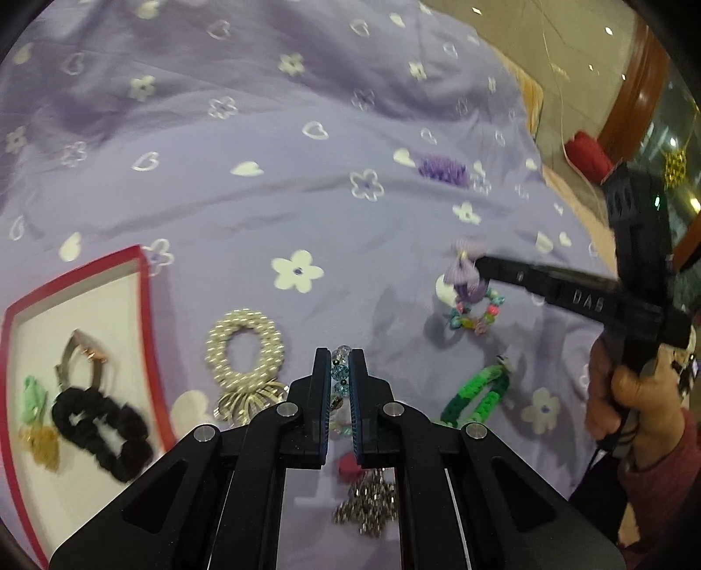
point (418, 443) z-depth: 0.061 metres
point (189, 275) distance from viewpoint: 0.209 metres
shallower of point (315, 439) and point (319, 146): point (315, 439)
